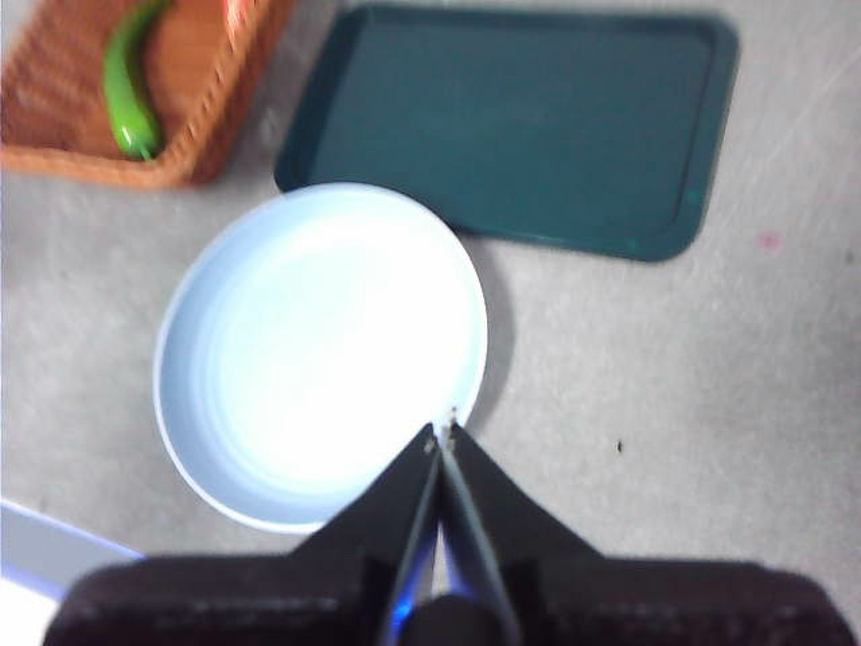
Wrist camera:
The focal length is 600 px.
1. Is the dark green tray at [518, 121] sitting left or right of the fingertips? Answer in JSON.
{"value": "right"}
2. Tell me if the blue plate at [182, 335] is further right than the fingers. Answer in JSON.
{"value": false}
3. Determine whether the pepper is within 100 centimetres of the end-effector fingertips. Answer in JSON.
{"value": true}
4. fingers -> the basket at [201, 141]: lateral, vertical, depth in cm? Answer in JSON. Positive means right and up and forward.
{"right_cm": -14.6, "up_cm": 4.0, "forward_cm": 28.0}
